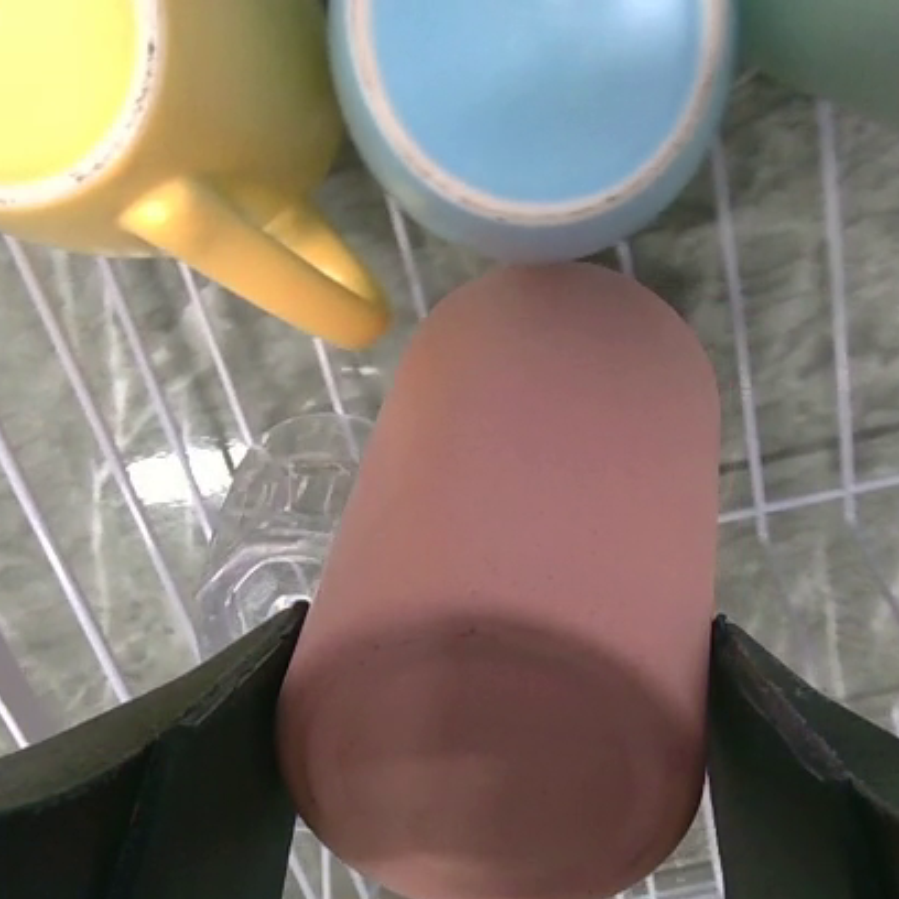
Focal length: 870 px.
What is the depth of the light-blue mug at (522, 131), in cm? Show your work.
Physical span ≈ 5.9 cm
Edges: (351, 131), (715, 131)
Span in the image = 715 - 351 = 364 px
Depth = focal length × physical span / span in the image = 870 × 5.9 / 364 = 14.1 cm
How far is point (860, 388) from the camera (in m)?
0.290
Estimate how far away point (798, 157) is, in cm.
25.7
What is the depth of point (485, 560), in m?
0.112
